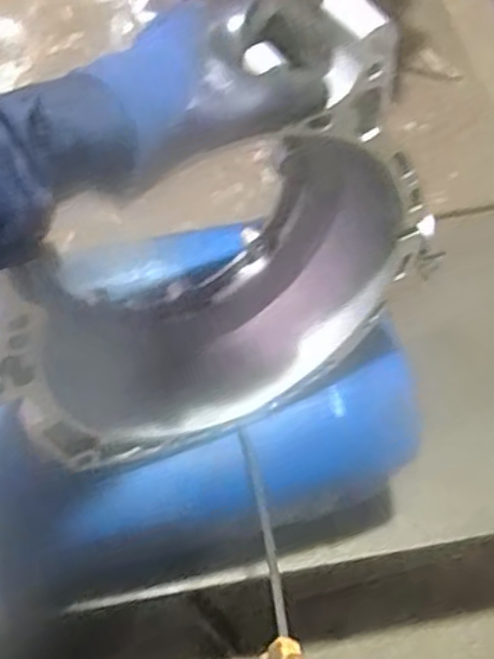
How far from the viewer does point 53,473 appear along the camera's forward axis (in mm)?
683

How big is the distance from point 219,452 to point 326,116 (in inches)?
12.78

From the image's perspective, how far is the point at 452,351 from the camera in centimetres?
108.1

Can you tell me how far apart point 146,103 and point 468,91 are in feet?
3.03

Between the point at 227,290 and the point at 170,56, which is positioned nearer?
the point at 170,56

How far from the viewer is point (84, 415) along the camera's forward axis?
1.988 ft

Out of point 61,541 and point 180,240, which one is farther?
point 180,240

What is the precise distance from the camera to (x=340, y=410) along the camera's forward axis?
0.75 m

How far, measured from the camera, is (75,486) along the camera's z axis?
682 mm

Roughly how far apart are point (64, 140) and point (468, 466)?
74.6 centimetres

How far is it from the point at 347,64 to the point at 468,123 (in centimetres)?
78.1

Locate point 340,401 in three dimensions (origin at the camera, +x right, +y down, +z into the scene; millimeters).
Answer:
(82, 65, 748)

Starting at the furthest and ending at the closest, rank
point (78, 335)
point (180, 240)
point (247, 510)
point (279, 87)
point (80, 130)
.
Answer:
point (180, 240)
point (247, 510)
point (78, 335)
point (279, 87)
point (80, 130)

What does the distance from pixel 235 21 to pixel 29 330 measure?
224 millimetres

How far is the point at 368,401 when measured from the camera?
75.4cm

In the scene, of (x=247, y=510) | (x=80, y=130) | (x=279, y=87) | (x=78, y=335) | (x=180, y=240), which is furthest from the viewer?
(x=180, y=240)

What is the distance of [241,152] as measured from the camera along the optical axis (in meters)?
1.12

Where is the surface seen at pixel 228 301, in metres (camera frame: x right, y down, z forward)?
(-0.018, -0.025, 0.744)

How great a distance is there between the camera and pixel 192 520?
0.71m

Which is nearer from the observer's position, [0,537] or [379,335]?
[0,537]

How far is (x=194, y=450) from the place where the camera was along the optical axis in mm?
704

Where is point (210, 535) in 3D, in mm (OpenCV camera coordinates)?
(-34, 186, 736)

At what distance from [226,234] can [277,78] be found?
1.198 feet
